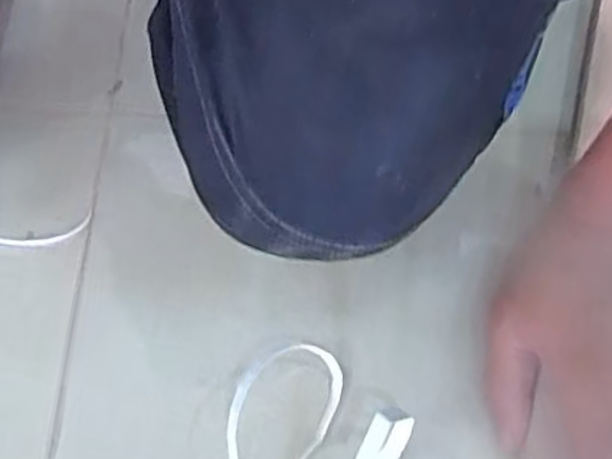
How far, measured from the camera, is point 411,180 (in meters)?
0.34

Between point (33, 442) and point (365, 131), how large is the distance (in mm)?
228

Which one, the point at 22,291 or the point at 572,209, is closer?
the point at 572,209

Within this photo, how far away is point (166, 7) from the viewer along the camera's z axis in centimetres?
37.9

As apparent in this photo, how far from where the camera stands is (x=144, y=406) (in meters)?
0.41

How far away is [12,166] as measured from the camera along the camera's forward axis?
1.499 feet

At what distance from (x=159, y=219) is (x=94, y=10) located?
0.15 m

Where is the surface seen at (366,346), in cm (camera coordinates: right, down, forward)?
(3.1, 6.0, 42.0)

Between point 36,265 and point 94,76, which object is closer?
point 36,265

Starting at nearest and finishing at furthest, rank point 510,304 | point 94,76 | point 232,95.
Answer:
point 232,95, point 510,304, point 94,76

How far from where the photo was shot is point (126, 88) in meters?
0.48

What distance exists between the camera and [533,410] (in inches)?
15.02

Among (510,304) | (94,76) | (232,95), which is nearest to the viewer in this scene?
(232,95)

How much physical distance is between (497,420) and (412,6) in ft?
0.66

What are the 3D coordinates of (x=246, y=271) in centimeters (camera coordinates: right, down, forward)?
(-3.1, 2.2, 43.3)

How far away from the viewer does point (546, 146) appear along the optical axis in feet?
1.51

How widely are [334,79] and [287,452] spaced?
0.621 feet

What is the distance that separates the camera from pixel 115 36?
1.616 feet

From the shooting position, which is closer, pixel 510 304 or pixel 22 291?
pixel 510 304

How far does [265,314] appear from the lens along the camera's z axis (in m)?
0.43

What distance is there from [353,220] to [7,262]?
0.664 feet

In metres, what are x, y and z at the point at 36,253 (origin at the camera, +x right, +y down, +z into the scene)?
(-0.144, 0.013, 0.439)

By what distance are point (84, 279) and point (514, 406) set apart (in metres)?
0.23
